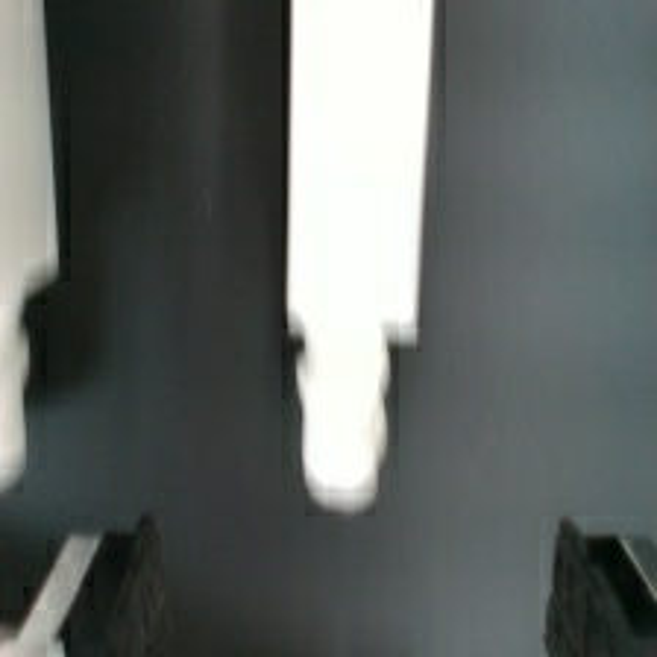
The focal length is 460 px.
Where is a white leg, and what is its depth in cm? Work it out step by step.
Location: (359, 206)
Edge pixels: (289, 254), (418, 257)
Apparent size = sqrt((418 - 289)**2 + (257 - 254)**2) = 129 px
Physical size ~ 3.0 cm
Depth = focal length * physical size / apparent size = 460 * 3.0 / 129 = 10.7 cm
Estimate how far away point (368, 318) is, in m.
0.11
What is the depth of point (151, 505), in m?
0.14
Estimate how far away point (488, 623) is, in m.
0.15
